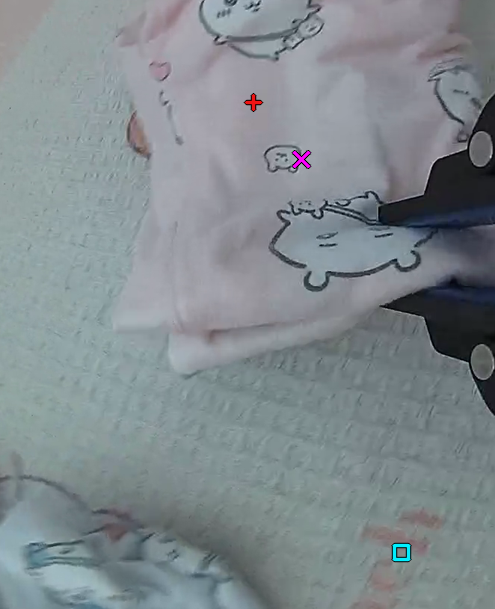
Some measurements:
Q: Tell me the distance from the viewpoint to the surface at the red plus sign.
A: roughly 140 mm
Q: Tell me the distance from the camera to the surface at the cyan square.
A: roughly 150 mm
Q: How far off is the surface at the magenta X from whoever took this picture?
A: roughly 135 mm
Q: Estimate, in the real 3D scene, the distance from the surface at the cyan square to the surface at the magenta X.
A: roughly 147 mm
